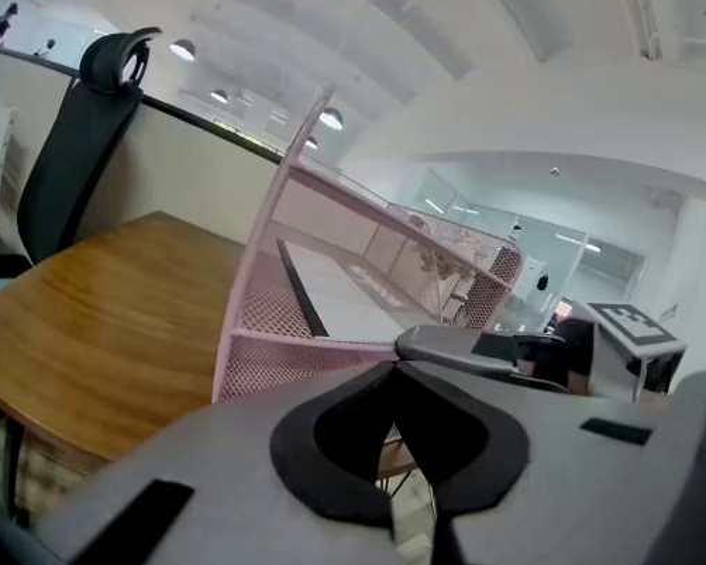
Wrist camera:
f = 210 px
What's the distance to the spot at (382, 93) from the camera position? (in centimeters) 311 cm
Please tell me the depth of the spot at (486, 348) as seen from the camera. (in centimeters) 10 cm
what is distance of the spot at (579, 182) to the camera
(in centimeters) 172 cm
